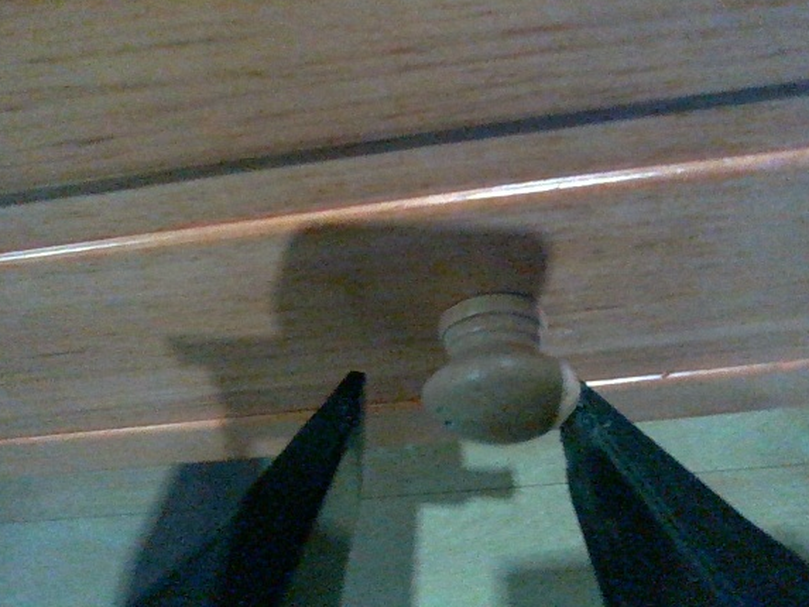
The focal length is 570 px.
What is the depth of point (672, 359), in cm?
10.8
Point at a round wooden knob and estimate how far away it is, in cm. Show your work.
Position in the image: (499, 381)
Opposite edges: (451, 306), (528, 440)
Span in pixels = √((528 − 451)² + (440 − 306)²) = 155 px
True span ≈ 2.2 cm
Distance = focal length × true span ÷ span in pixels = 570 × 2.2 ÷ 155 = 8.1 cm
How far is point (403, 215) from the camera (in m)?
0.071
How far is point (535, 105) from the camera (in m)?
0.061
